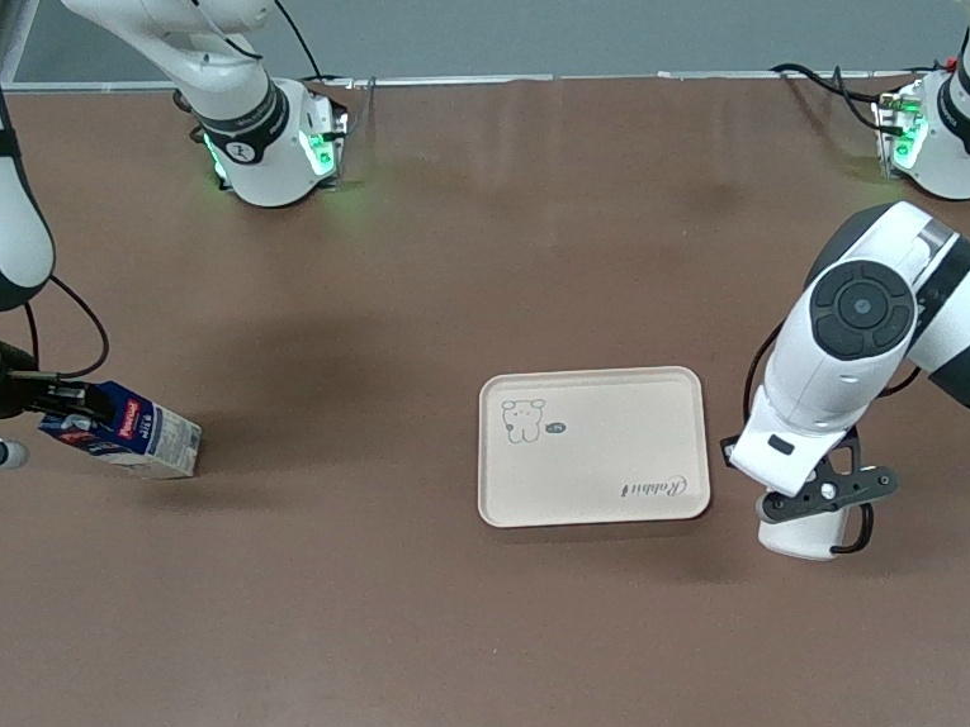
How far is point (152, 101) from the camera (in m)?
1.359
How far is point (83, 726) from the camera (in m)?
1.024
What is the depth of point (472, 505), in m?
1.109
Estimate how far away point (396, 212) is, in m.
1.281
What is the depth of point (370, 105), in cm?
133.9
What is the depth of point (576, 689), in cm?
102.5
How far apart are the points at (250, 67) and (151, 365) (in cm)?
43.4
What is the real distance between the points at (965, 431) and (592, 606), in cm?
55.5
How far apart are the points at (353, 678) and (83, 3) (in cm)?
84.7
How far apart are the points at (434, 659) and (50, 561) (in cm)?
52.9
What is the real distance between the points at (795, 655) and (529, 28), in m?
2.125
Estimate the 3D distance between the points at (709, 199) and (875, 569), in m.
0.602
